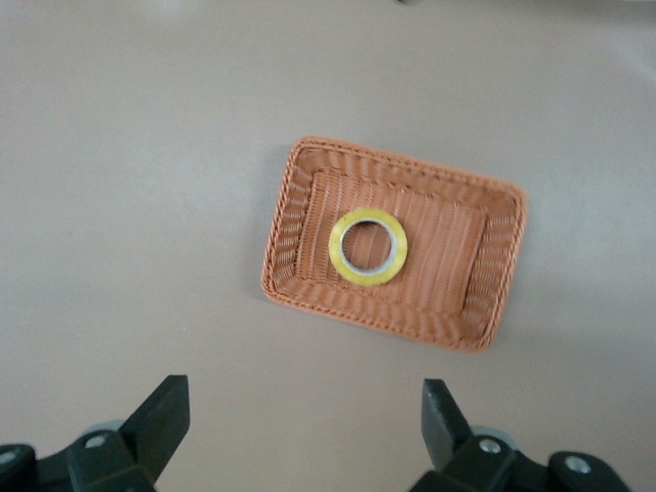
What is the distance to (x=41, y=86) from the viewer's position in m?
0.643

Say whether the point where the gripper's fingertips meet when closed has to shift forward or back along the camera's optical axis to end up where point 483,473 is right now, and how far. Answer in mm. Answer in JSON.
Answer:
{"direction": "back", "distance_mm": 71}

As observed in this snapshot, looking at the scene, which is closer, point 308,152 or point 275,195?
point 308,152

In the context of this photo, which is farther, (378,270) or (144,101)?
(144,101)

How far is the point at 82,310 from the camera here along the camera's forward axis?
0.654 meters

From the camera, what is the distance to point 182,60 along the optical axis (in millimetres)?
626

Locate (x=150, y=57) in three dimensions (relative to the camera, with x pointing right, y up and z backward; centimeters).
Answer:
(-28.9, 30.7, -62.9)

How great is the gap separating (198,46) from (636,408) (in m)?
0.879

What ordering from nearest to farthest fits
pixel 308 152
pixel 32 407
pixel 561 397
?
pixel 308 152, pixel 561 397, pixel 32 407

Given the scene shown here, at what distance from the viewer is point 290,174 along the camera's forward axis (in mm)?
563

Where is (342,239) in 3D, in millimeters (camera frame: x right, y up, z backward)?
(17, 16, -585)

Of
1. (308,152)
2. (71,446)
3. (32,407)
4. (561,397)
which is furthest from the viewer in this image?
(32,407)

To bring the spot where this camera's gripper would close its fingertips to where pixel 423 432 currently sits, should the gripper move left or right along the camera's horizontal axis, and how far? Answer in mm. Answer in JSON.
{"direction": "right", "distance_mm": 45}

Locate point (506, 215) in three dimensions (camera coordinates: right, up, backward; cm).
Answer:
(25.2, 5.0, -56.8)

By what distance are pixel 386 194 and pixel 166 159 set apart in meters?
0.356

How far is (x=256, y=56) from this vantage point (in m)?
0.618

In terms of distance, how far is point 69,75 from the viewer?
639 mm

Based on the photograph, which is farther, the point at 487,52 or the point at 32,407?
the point at 32,407

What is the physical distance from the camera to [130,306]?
25.54 inches

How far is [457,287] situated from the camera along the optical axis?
614 millimetres

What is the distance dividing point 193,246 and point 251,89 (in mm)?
265

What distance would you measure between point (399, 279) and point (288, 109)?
1.040 ft

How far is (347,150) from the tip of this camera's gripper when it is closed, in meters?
0.446

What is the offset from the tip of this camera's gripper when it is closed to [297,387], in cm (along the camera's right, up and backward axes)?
(-4.3, -15.8, -47.1)

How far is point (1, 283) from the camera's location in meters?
0.662

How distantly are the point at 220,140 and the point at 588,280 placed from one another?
1.995 ft

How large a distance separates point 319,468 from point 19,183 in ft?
2.227
